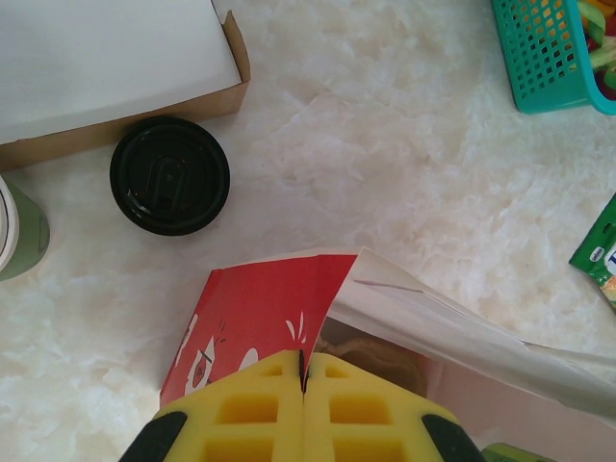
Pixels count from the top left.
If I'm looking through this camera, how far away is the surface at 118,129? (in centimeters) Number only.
28.2
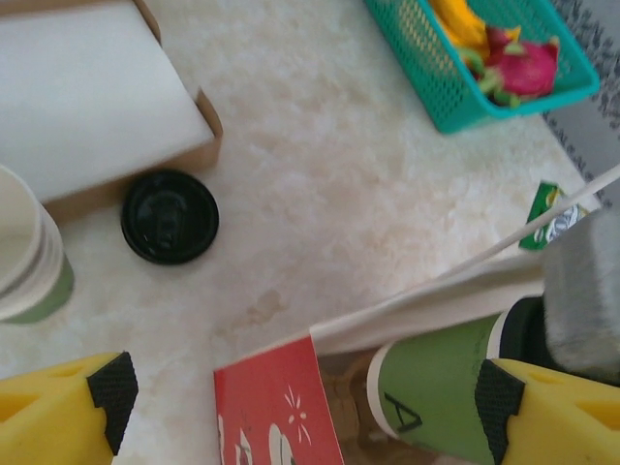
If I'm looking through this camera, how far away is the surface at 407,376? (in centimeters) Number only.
21.1
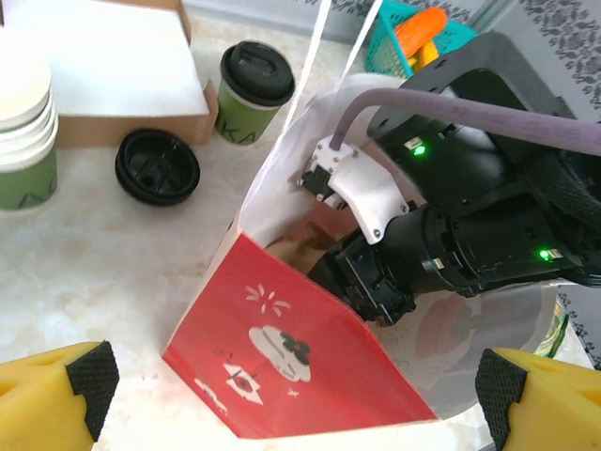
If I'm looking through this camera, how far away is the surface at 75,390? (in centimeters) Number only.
8.0
